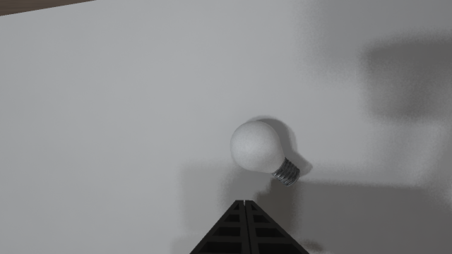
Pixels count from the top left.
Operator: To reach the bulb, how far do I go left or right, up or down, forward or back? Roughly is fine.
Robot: Right: 8 mm, up: 23 mm and forward: 10 mm
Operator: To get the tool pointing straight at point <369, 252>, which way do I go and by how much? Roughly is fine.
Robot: Right: 82 mm and down: 56 mm
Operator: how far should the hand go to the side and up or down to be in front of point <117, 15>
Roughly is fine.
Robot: Left: 65 mm and up: 77 mm
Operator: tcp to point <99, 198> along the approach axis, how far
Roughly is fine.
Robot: 31 mm
